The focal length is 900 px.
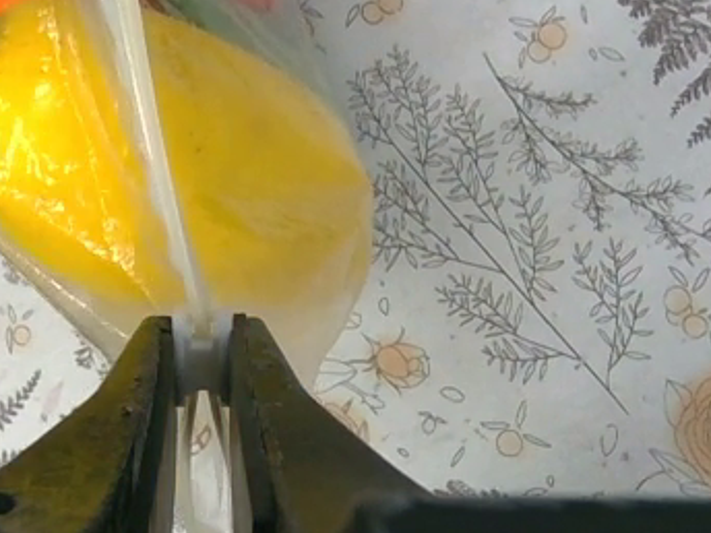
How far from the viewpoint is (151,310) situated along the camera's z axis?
15.7cm

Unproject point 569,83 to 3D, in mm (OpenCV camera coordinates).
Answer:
(77, -68, 342)

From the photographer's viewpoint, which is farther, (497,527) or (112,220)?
(112,220)

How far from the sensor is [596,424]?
33.3 cm

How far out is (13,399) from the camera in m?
0.337

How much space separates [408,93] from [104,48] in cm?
21.4

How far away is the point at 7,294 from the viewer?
34.0cm

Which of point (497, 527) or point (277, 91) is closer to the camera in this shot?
point (497, 527)

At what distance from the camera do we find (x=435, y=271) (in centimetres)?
33.8

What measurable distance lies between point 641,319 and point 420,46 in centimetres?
12.7

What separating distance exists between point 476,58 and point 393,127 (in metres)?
0.040

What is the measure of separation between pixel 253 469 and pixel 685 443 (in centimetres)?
28.0

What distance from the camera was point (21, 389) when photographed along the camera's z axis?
33.7cm

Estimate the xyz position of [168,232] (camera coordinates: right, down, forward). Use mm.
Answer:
(-31, -6, 142)

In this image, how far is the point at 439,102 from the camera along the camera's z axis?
0.343 metres

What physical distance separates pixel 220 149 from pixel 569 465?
0.704ft

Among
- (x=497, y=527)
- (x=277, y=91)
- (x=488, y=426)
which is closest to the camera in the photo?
(x=497, y=527)

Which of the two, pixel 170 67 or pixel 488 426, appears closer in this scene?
pixel 170 67

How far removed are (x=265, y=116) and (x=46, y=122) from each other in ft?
0.141

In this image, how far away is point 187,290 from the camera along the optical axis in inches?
5.52

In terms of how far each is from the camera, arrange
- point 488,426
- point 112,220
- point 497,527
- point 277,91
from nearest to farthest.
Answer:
point 497,527 → point 112,220 → point 277,91 → point 488,426

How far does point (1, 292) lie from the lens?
0.340 metres

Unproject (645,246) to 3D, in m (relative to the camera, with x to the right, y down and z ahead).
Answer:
(0.101, -0.008, 0.337)
